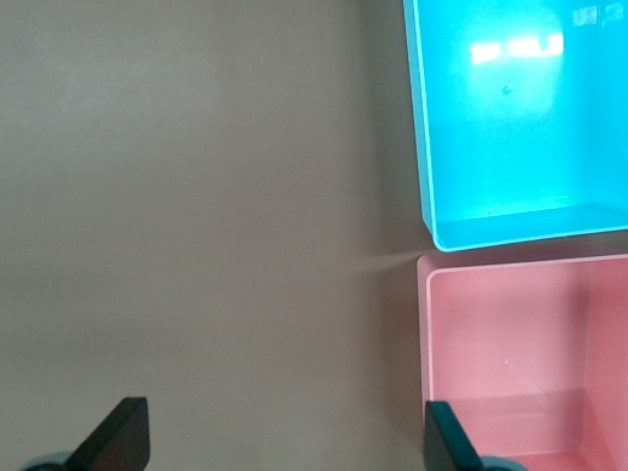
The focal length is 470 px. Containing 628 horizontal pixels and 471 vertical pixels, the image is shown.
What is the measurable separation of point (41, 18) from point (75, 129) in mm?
127

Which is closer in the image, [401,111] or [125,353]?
[401,111]

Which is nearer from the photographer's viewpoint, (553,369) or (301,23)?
(301,23)

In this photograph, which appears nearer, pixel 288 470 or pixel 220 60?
pixel 220 60

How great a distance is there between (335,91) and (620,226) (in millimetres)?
339

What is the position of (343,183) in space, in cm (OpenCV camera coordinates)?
(3.5, -6.3, 57.3)

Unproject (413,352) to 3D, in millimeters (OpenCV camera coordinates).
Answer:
(131, 154, 613)

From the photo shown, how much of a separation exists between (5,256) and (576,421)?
2.569 feet

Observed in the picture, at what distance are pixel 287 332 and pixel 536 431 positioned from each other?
36.8 cm

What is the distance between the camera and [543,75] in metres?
0.54

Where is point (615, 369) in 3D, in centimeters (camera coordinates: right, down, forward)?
(36.4, 16.2, 55.5)

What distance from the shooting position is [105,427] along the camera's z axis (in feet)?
0.42

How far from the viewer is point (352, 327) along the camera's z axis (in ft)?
1.99

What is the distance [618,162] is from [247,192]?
1.422 ft

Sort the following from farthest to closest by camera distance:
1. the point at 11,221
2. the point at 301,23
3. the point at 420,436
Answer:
1. the point at 420,436
2. the point at 11,221
3. the point at 301,23

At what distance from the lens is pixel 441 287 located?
593 millimetres

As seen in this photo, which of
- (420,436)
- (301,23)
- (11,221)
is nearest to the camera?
(301,23)

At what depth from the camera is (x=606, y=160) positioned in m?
0.54

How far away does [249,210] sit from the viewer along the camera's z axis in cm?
58.1

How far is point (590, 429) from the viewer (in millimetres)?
609

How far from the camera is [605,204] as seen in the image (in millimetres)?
554

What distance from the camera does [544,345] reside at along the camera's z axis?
0.61 metres

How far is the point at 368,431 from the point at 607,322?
336mm
